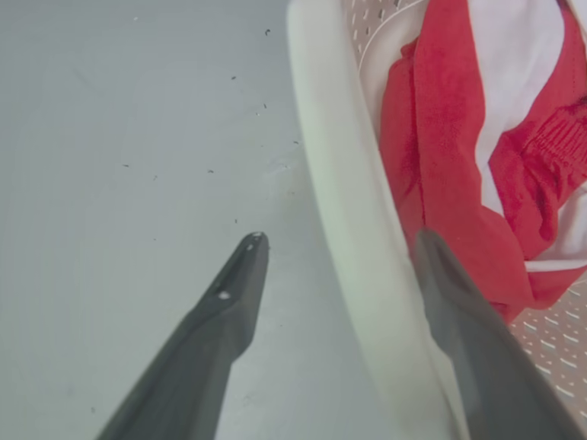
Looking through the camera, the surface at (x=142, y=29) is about 24.3 centimetres away.
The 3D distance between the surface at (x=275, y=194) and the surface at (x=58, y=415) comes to 22.8 centimetres.
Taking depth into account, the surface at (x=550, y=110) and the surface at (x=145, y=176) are 23.8 centimetres apart.
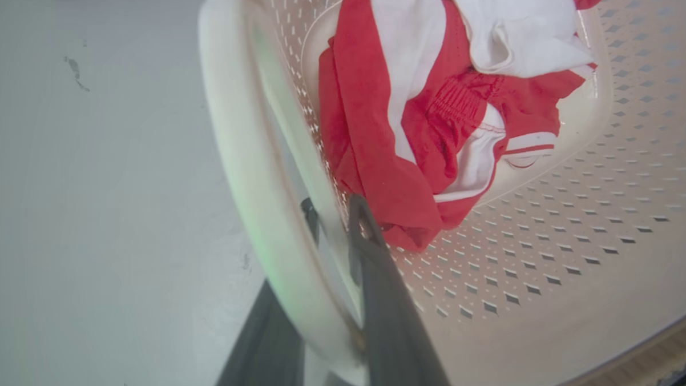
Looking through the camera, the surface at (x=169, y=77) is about 24.9 centimetres away.
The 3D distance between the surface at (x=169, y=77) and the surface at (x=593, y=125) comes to 37.9 centimetres.
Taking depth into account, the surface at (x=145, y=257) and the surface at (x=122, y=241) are 2.9 centimetres apart.
